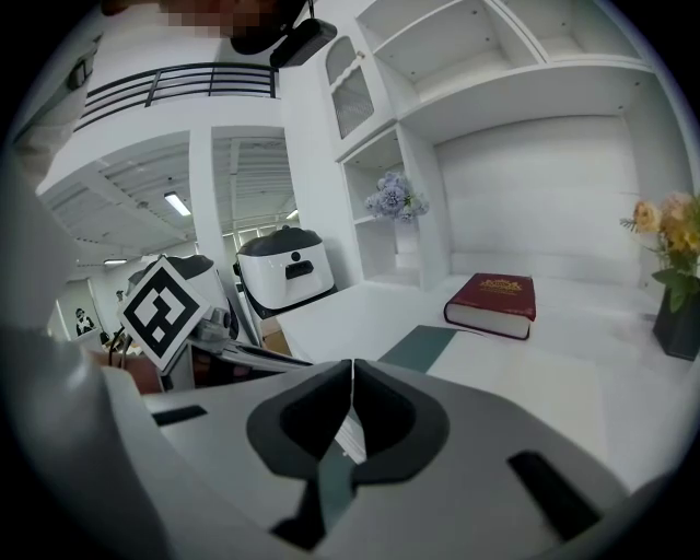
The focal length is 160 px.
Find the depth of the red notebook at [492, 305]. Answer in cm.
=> Around 24.0 centimetres.
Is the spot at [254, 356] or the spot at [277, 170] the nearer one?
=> The nearer one is the spot at [254, 356].
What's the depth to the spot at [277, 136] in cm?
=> Around 150.6 centimetres.
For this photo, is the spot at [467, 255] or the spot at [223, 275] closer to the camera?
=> Pretty sure it's the spot at [467, 255].
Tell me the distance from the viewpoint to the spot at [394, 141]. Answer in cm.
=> It's about 43.7 centimetres away.
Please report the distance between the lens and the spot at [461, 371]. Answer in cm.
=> Depth: 17.9 centimetres.
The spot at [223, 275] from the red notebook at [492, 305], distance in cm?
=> It's about 171.6 centimetres.
